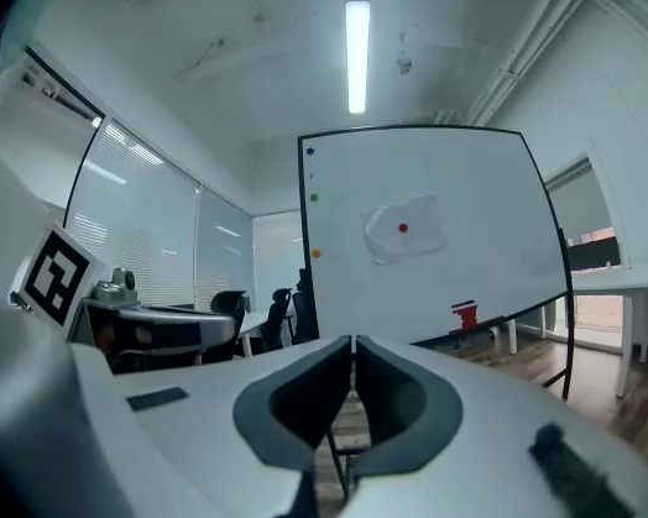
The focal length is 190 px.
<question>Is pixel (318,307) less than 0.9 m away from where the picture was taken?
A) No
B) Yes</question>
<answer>B)</answer>
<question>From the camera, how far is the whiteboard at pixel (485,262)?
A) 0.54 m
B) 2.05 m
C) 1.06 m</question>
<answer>A)</answer>
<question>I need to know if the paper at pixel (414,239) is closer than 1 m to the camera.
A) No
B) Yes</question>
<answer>B)</answer>
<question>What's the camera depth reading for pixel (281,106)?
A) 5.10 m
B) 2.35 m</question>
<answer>B)</answer>
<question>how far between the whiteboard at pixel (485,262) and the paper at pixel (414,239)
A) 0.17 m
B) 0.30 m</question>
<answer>B)</answer>
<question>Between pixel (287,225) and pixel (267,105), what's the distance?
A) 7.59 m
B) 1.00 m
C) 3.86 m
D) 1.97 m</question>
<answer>D)</answer>
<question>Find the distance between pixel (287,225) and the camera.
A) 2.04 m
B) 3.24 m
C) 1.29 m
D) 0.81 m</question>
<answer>B)</answer>
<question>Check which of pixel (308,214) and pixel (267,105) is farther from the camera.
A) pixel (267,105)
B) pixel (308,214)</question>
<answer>A)</answer>
